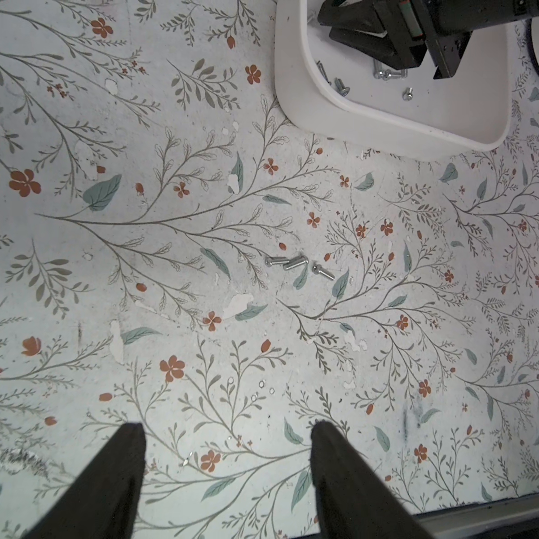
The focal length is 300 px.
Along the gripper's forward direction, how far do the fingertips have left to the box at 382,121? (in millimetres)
201 mm

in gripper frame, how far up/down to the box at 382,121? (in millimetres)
77 mm up

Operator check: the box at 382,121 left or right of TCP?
right

